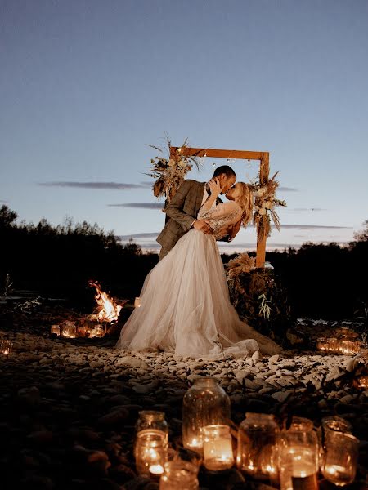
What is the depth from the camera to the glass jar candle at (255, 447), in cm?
249.6
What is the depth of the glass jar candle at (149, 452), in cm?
252.0
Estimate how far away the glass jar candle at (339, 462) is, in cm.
239.1
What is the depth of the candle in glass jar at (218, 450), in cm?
257.4
